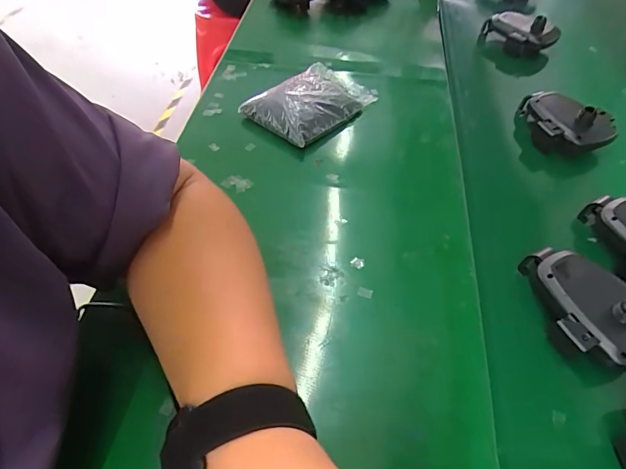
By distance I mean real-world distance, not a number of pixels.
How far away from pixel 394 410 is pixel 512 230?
0.29 m

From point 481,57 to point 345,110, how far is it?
1.025 ft

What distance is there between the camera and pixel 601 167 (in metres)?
0.49

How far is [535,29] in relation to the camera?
2.045ft

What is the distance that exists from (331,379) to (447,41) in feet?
1.97

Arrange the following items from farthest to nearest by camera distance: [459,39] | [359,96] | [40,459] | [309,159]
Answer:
1. [459,39]
2. [359,96]
3. [309,159]
4. [40,459]

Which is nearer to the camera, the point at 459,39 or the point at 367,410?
the point at 367,410

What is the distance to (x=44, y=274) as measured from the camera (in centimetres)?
20.8

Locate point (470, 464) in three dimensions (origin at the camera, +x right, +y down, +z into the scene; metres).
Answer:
(0.110, 0.161, 0.276)

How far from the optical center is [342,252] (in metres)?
0.38

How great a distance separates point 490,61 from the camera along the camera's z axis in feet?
2.15

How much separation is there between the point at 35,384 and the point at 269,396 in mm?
122

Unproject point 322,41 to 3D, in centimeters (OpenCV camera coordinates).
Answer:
(1.5, -31.1, 63.8)

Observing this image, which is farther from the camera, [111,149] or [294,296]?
[294,296]

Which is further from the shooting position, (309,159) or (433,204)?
(309,159)

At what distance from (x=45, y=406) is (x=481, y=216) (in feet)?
1.50

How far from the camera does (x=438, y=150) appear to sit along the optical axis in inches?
18.06

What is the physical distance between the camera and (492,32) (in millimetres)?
682

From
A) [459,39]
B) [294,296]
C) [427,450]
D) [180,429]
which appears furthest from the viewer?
[459,39]

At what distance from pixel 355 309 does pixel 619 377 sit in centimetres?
23.4

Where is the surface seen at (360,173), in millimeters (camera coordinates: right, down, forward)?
(55, -71, 459)

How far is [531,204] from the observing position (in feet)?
1.62

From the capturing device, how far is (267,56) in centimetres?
60.7
